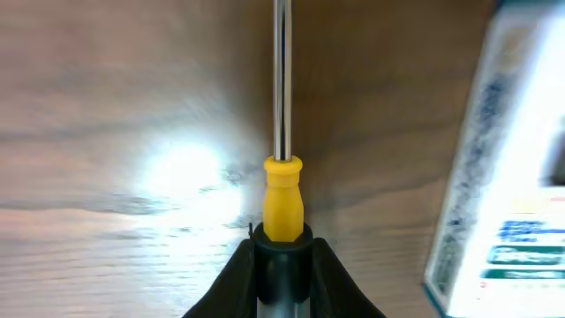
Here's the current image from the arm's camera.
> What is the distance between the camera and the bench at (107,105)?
I'd estimate 0.101 metres.
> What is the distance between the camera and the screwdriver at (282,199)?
I'd estimate 0.083 metres.
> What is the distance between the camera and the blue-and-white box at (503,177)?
I'd estimate 0.090 metres.
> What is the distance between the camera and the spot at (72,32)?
I'd estimate 0.091 metres.
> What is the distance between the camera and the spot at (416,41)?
I'd estimate 0.094 metres.
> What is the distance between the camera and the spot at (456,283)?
I'd estimate 0.112 metres.
